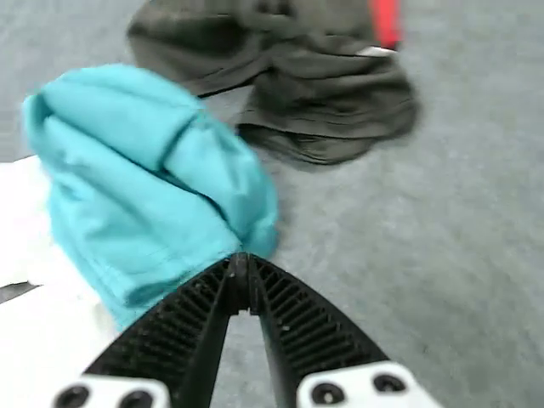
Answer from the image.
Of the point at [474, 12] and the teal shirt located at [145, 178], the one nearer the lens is the teal shirt located at [145, 178].
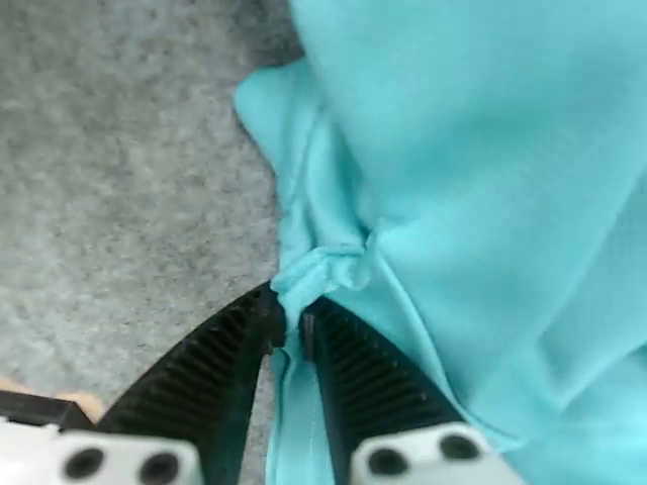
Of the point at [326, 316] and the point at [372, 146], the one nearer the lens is the point at [372, 146].
